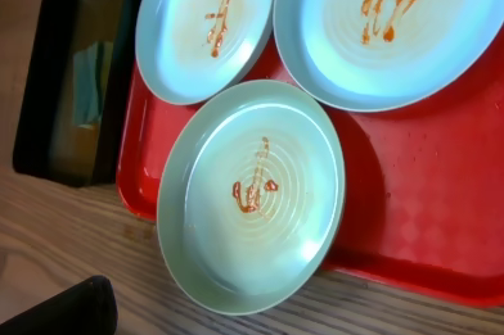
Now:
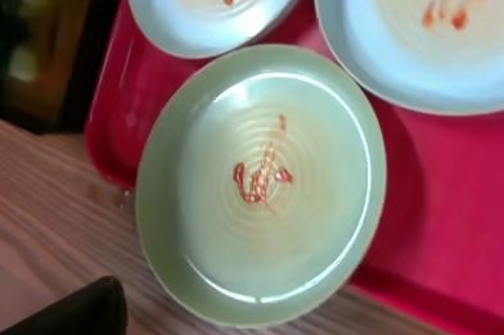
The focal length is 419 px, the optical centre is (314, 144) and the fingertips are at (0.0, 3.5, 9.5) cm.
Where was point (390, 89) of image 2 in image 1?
[343, 99]
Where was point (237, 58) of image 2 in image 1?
[223, 97]
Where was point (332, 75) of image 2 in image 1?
[298, 98]
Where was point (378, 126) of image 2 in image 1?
[335, 131]
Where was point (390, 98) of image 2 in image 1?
[344, 106]
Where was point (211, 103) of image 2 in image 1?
[209, 138]
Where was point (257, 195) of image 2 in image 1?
[252, 206]
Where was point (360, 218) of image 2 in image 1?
[332, 210]
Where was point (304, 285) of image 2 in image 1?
[294, 273]
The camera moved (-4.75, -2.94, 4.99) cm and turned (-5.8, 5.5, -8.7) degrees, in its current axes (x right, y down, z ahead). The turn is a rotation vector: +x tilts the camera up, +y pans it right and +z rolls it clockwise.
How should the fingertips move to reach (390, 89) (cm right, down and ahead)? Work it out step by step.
Match in image 1: (343, 99)
Lens distortion: small
With the camera's turn undone = (343, 99) rotated by (5.8, -5.5, 8.7) degrees = (313, 58)
Shift in x = 313 - 390 = -77 px
Pixels from centre = 313 - 314 = -1 px
Depth = (focal length · move right - pixels from centre · move ahead) / shift = (419 · (-4.75) - (-1) · 4.99) / (-77) = (-1990.25 - (-4.99)) / (-77) = -1985.26 / (-77) = 25.8 cm
Right of the camera = (x - centre x) · depth / focal length = (390 - 314) · 25.8 / 419 = 4.7 cm
Down from the camera = (y - centre y) · depth / focal length = (89 - 144) · 25.8 / 419 = -3.4 cm
From the fingertips = (right, down, depth) - fingertips = (4.7, -3.4, 25.8) - (0.0, 3.5, 9.5) = (4.7, -6.9, 16.3) cm
If I closed now, would that point be between the fingertips? no
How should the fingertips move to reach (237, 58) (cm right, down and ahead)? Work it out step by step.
Match in image 1: (223, 97)
Lens distortion: small
With the camera's turn undone = (223, 97) rotated by (5.8, -5.5, 8.7) degrees = (190, 35)
Shift in x = 190 - 237 = -47 px
Pixels from centre = 190 - 314 = -124 px
Depth = (focal length · move right - pixels from centre · move ahead) / shift = (419 · (-4.75) - (-124) · 4.99) / (-47) = (-1990.25 - (-618.76)) / (-47) = -1371.49 / (-47) = 29.2 cm
Right of the camera = (x - centre x) · depth / focal length = (237 - 314) · 29.2 / 419 = -5.4 cm
Down from the camera = (y - centre y) · depth / focal length = (58 - 144) · 29.2 / 419 = -6.0 cm
From the fingertips = (right, down, depth) - fingertips = (-5.4, -6.0, 29.2) - (0.0, 3.5, 9.5) = (-5.4, -9.5, 19.7) cm
If I closed now, would that point be between the fingertips? no
